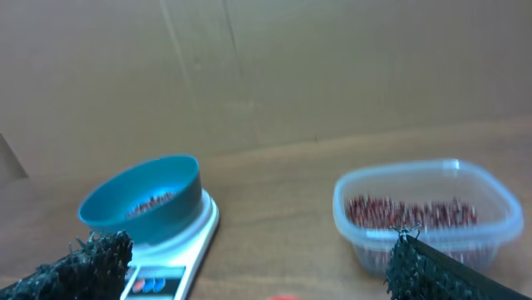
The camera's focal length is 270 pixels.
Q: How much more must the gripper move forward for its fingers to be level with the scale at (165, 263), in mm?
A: 180 mm
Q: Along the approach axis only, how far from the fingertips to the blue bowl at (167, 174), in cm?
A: 32.8 cm
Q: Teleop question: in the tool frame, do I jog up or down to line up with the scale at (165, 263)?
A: Down
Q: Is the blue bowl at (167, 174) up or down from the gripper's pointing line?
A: Down
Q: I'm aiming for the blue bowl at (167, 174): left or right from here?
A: Left
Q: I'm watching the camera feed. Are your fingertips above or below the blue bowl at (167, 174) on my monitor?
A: Below
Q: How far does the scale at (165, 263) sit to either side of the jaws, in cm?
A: Left by 12.8 cm
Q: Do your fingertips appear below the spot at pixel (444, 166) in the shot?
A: Yes
